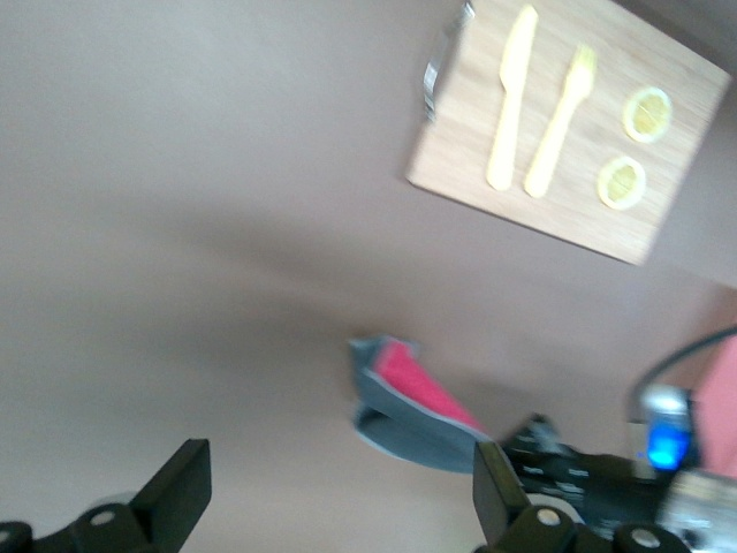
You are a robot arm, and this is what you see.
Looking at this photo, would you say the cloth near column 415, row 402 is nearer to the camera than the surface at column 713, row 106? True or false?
true
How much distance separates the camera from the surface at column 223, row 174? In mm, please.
It's about 430 millimeters away.
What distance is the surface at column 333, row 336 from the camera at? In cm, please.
It's roughly 52 centimeters from the lens.
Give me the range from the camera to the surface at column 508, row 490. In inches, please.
About 5 inches from the camera.
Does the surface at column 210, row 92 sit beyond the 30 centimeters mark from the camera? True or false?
true
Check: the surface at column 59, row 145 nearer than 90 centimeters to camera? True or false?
true
